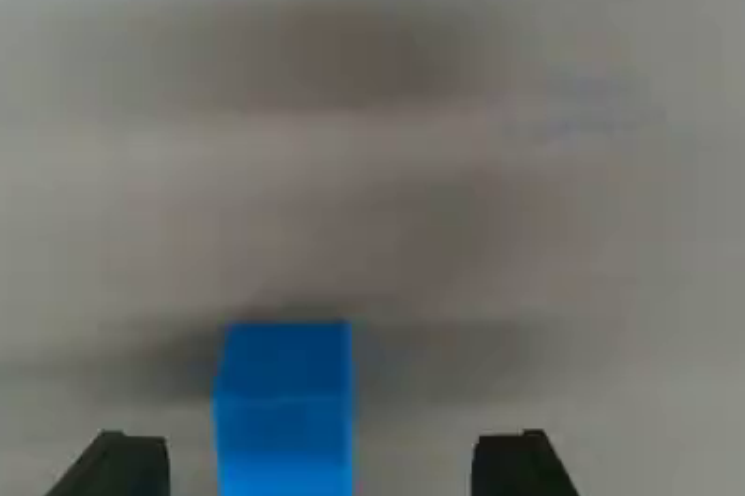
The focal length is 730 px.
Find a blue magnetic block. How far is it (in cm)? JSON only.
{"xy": [287, 408], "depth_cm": 17.8}
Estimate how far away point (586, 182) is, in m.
0.197
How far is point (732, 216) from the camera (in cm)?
20.3
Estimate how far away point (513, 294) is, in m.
0.209
